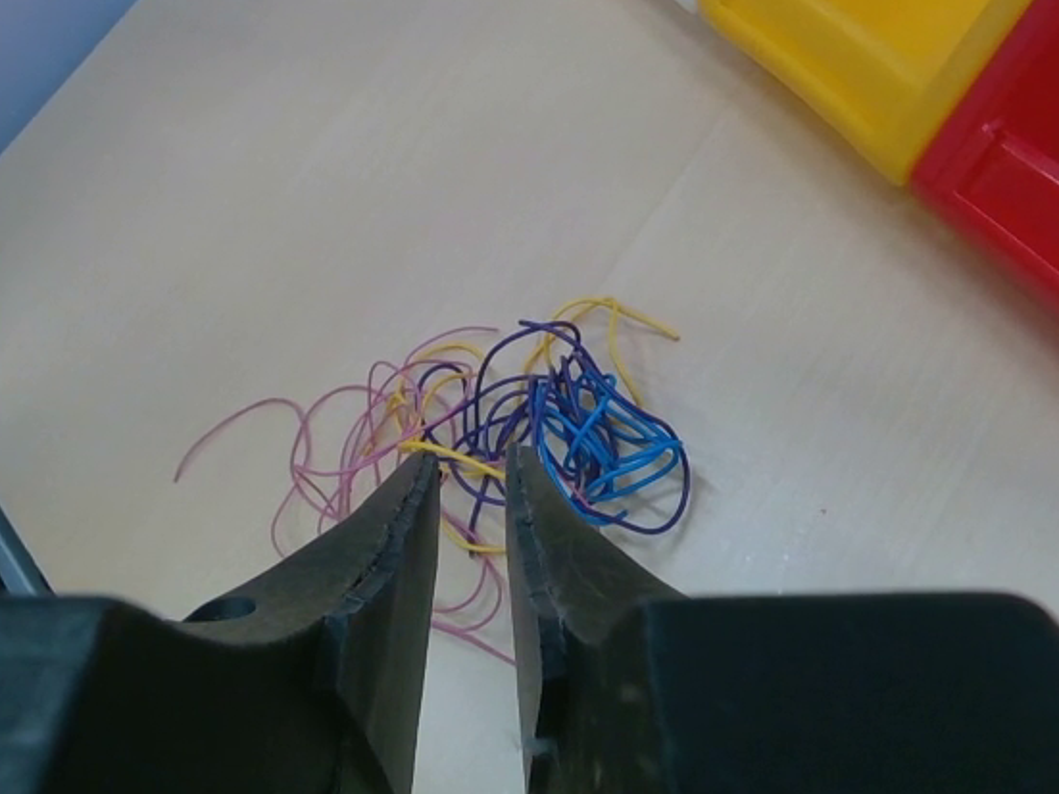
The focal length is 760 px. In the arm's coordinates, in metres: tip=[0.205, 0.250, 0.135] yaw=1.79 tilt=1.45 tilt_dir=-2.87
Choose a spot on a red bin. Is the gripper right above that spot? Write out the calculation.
Red bin: at (1013, 170)
Spot straight below the gripper: (631, 608)
Offset right in the picture ~ 0.129 m
Offset up in the picture ~ 0.089 m
Picture right, in the arm's axes = (cos(yaw), sin(yaw)) = (cos(1.79), sin(1.79)) = (-0.217, 0.976)
Picture up, in the arm's axes = (-sin(yaw), cos(yaw)) = (-0.976, -0.217)
Move = offset right * picture right + offset up * picture up = 0.129 * (-0.217, 0.976) + 0.089 * (-0.976, -0.217) = (-0.115, 0.107) m
Goal = tip + move = (0.205, 0.250) + (-0.115, 0.107) = (0.090, 0.357) m
Length of the move = sqrt((-0.115)**2 + 0.107**2) = 0.157 m
Lined up (within 0.02 m)? 0.157 >= 0.02, so no
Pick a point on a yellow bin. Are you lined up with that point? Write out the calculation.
Yellow bin: at (875, 6)
Spot straight below the gripper: (631, 608)
Offset right in the picture ~ 0.126 m
Offset up in the picture ~ 0.214 m
Picture right, in the arm's axes = (cos(yaw), sin(yaw)) = (cos(1.79), sin(1.79)) = (-0.217, 0.976)
Picture up, in the arm's axes = (-sin(yaw), cos(yaw)) = (-0.976, -0.217)
Move = offset right * picture right + offset up * picture up = 0.126 * (-0.217, 0.976) + 0.214 * (-0.976, -0.217) = (-0.236, 0.077) m
Goal = tip + move = (0.205, 0.250) + (-0.236, 0.077) = (-0.031, 0.327) m
Length of the move = sqrt((-0.236)**2 + 0.077**2) = 0.248 m
Lined up (within 0.02 m)? 0.248 >= 0.02, so no
